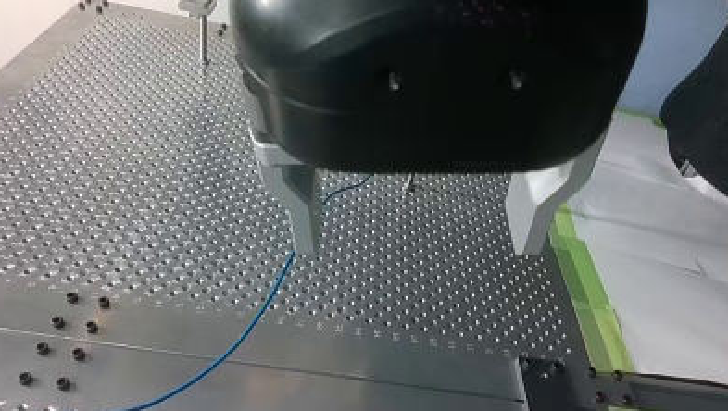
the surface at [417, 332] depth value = 23.2in
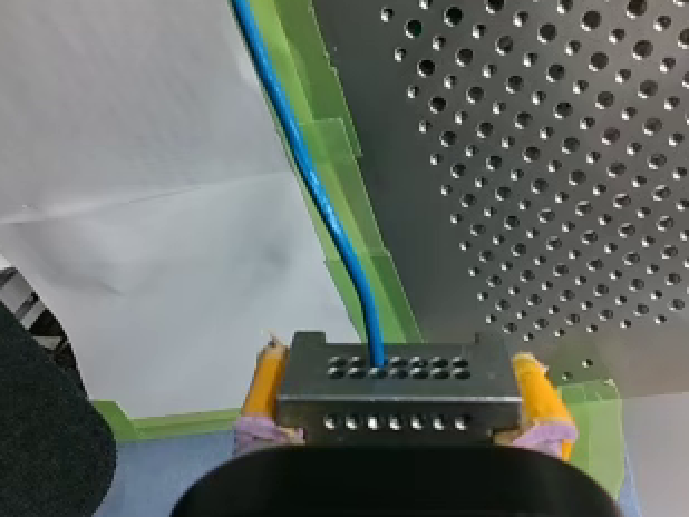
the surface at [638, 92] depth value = 12.7in
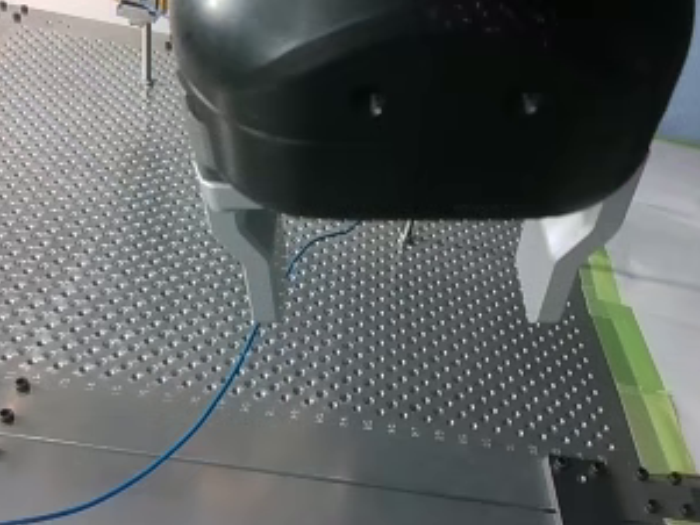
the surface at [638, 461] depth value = 23.3in
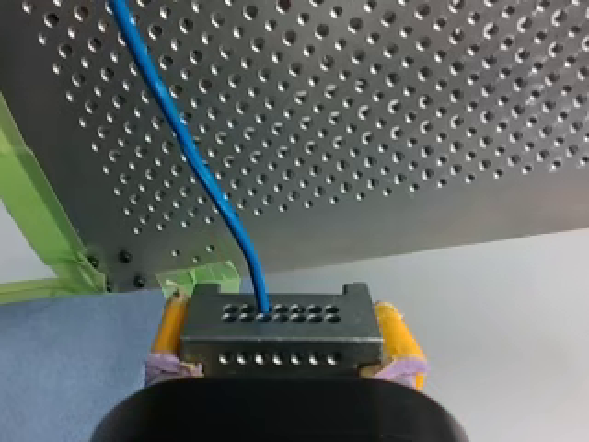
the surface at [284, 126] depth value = 15.2in
